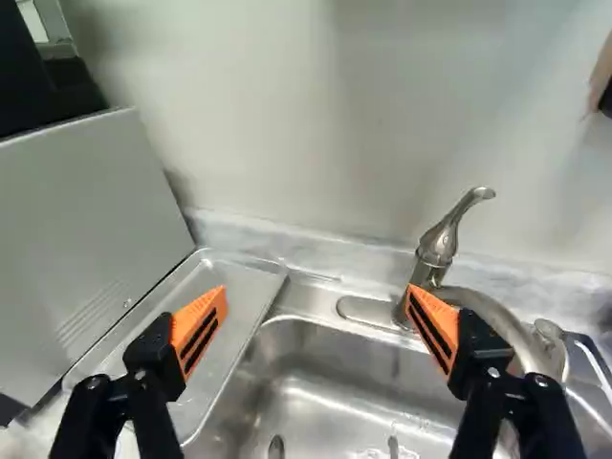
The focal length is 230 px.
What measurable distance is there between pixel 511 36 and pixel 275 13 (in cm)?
27.1

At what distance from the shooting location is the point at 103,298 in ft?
1.13

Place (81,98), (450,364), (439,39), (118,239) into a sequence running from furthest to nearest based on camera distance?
1. (118,239)
2. (81,98)
3. (439,39)
4. (450,364)

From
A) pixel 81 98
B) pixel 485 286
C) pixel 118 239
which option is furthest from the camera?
pixel 485 286

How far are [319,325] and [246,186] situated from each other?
0.978 ft

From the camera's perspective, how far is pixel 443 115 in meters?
0.29

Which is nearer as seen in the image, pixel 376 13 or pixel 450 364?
pixel 450 364

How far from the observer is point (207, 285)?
18.31 inches

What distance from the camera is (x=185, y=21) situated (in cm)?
30.2

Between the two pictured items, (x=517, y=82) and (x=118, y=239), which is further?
(x=118, y=239)

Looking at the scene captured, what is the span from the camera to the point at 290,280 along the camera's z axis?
46.6 cm

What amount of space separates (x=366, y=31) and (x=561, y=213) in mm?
366

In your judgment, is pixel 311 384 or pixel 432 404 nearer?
pixel 432 404

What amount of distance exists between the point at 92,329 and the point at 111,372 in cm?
7.2

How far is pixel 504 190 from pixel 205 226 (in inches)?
22.06

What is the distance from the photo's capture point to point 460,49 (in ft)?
0.82

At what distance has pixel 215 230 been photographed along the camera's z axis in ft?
1.68

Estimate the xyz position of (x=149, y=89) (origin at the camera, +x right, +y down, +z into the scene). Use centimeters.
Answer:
(-27.8, -25.2, 37.5)

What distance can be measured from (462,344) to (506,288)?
378 millimetres

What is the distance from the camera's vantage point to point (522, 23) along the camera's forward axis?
0.22 metres

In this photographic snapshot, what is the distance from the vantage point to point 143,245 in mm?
388

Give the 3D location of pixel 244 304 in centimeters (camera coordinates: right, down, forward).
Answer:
(-13.1, 12.4, 42.3)

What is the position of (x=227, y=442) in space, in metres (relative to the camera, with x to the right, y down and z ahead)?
(-0.124, 0.290, 0.314)
